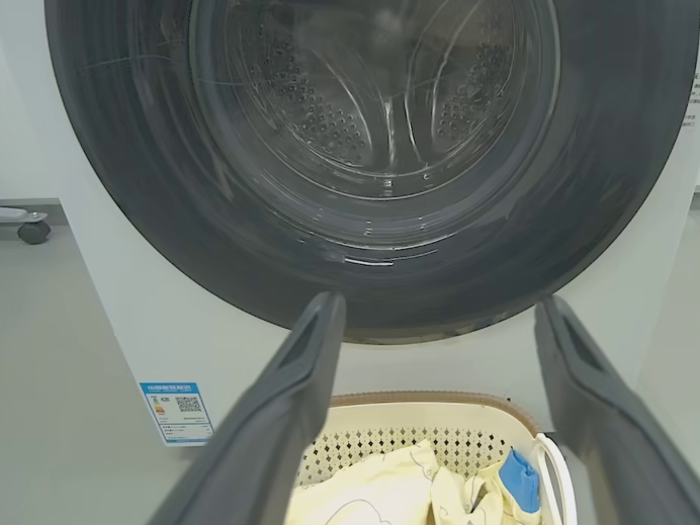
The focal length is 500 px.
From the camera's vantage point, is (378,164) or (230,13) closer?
(230,13)

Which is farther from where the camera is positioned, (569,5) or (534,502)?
(534,502)

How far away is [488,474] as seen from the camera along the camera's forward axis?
1.723ft

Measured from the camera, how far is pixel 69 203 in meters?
0.482

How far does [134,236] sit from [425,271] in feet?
0.885

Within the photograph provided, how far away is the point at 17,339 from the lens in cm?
94.8

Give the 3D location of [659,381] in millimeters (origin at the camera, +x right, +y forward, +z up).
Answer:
(458, 687, -182)

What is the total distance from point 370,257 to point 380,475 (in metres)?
0.226

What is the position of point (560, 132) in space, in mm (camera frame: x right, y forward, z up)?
(175, 390, 109)

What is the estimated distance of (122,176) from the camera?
43.1 centimetres

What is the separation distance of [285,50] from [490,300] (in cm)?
28.5

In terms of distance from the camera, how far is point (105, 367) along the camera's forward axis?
85.3cm

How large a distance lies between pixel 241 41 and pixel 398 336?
295 mm

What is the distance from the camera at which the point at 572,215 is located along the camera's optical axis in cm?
40.0

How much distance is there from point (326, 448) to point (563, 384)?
1.718ft

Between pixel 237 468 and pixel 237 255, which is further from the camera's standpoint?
pixel 237 255

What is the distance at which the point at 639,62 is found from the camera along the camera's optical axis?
32.7cm

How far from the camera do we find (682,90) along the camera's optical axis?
1.064ft

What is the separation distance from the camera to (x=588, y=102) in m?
0.363

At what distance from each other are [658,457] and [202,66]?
0.429m

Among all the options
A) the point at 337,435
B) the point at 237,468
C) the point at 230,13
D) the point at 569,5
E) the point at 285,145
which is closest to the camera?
the point at 237,468

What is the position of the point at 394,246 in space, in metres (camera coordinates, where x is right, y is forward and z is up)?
(0.042, 0.473, 0.015)

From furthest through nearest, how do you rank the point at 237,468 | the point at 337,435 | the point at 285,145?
the point at 337,435, the point at 285,145, the point at 237,468
